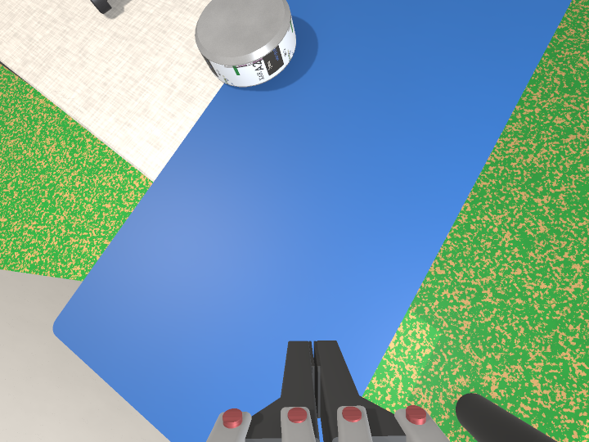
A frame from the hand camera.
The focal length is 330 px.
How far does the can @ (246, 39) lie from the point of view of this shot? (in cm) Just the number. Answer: 27
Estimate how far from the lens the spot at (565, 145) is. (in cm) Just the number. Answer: 97
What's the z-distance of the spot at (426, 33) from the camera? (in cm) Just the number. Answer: 28
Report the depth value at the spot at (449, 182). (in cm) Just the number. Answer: 24
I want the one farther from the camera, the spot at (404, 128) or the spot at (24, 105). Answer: spot at (24, 105)
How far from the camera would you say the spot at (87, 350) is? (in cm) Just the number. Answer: 25
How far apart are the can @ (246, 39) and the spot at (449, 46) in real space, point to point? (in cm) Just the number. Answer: 17
